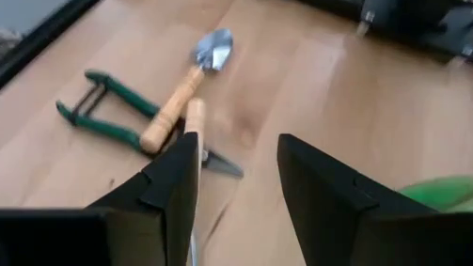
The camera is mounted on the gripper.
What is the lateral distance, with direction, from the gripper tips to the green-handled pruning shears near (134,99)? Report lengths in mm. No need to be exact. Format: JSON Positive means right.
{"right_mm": -80}
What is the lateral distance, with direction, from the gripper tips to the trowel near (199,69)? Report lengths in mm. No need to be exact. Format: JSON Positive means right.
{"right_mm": -23}
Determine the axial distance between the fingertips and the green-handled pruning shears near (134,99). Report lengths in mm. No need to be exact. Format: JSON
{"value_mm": 155}
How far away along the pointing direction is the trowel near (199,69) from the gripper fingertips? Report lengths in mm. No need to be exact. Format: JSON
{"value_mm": 182}
